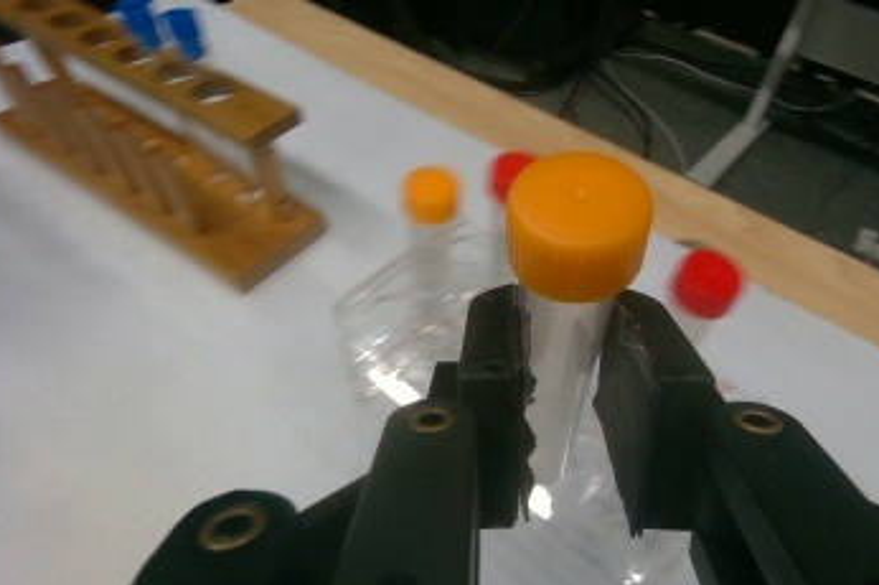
How wide is the cap located at <707, 273>, so I know how far to open the claw? Measure in inches. Just the number.
Answer: 0.7
